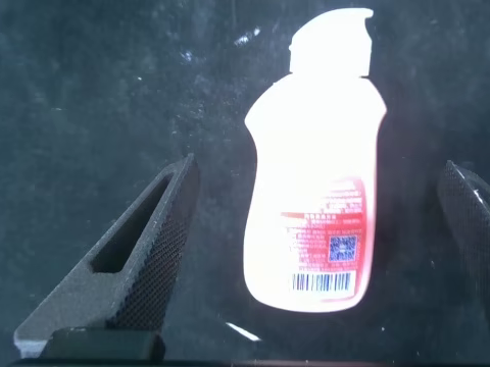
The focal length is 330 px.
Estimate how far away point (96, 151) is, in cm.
15.1
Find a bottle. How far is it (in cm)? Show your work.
Pixel: (314, 116)
Edges: (257, 159), (374, 160)
Apparent span = √((374 - 257)² + (160 - 159)²) = 117 px
True span ≈ 4.4 cm
Distance from the camera = focal length · true span / apparent span = 330 · 4.4 / 117 = 12.4 cm
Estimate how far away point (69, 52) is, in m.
0.14
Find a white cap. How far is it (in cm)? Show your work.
Pixel: (331, 41)
Edges: (292, 40), (371, 42)
Apparent span = √((371 - 292)² + (42 - 40)²) = 79 px
True span ≈ 2.7 cm
Distance from the camera = focal length · true span / apparent span = 330 · 2.7 / 79 = 11.3 cm
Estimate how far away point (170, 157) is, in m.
0.15
